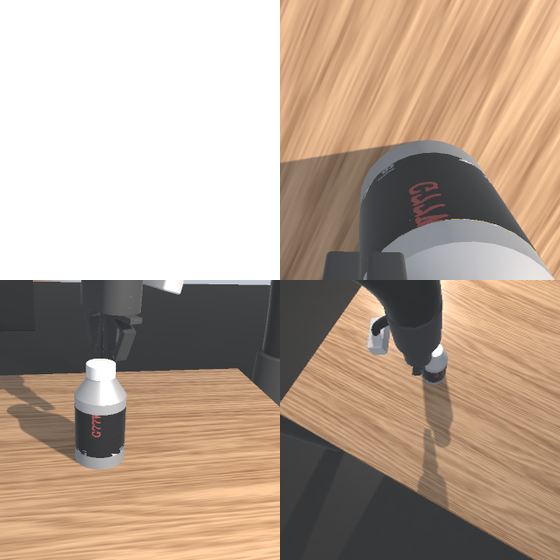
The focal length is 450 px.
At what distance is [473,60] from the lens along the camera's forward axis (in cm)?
17.5

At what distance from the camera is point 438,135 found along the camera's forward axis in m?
0.183

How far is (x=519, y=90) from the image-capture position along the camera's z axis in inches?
7.11

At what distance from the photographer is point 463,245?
110 millimetres

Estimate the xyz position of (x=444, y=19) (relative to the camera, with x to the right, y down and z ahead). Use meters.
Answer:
(0.009, -0.045, 0.168)

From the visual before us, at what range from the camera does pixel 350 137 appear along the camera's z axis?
179 millimetres

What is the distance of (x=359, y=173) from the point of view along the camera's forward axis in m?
0.184

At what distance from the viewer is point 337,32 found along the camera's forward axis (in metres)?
0.165

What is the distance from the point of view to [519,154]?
0.189m

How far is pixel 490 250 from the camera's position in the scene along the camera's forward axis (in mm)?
110
